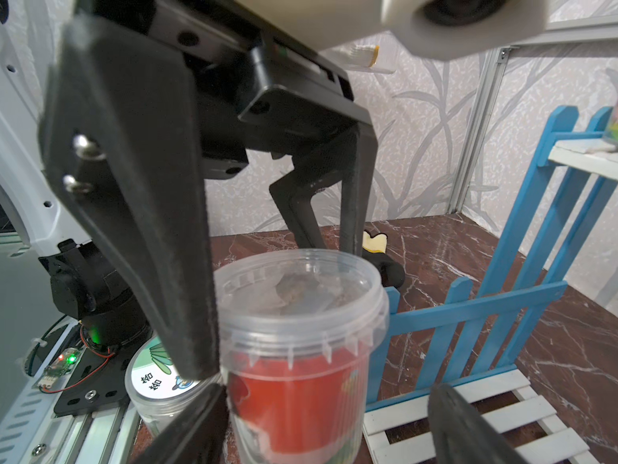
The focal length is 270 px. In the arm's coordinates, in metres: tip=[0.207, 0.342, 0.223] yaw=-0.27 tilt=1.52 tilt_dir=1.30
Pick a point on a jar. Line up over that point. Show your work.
Jar: at (300, 373)
Where the gripper would land: (328, 394)
Offset right in the image ≈ -0.008 m
Offset up in the image ≈ -0.009 m, after correcting for the viewing angle (in raw pixels, the point is above the landing spot)
Image right, in the arm's axes = (cos(yaw), sin(yaw)) = (cos(-0.27), sin(-0.27)) = (0.964, -0.267)
Image up, in the arm's axes = (-sin(yaw), cos(yaw)) = (0.267, 0.964)
Move = offset right * image right + offset up * image up = -0.008 * (0.964, -0.267) + (-0.009) * (0.267, 0.964) = (-0.010, -0.007) m
Goal = tip + move = (0.207, 0.342) + (-0.010, -0.007) = (0.197, 0.335) m
Distance to move = sqrt((-0.010)^2 + (-0.007)^2) = 0.012 m
Lined up before the move (within 0.02 m)? 0.012 < 0.02, so yes
